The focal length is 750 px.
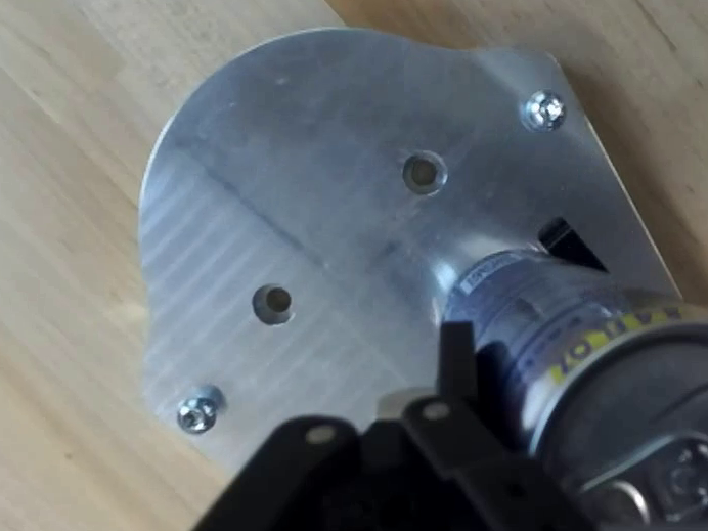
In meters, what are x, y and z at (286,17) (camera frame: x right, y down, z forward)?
(-0.023, -0.090, 0.283)

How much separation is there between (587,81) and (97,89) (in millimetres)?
180

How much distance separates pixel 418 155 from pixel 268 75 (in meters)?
0.056

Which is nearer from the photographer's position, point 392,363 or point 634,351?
point 634,351

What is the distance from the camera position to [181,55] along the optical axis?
287 millimetres

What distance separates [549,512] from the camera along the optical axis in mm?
90

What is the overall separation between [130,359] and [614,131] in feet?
0.666

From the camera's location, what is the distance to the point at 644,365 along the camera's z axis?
128 millimetres

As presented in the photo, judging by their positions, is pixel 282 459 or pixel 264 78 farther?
pixel 264 78

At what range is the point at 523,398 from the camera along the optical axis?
0.446 ft

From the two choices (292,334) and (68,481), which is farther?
(68,481)

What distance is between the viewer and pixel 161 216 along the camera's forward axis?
0.879 ft

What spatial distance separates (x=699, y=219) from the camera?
276 millimetres

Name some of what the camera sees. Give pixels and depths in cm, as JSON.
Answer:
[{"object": "can", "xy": [698, 411], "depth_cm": 12.6}]

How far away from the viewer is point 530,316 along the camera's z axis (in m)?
0.160

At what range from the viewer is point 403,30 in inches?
10.97

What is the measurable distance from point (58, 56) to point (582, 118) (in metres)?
0.189

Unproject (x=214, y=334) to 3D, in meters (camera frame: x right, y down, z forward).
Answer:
(-0.048, 0.024, 0.273)
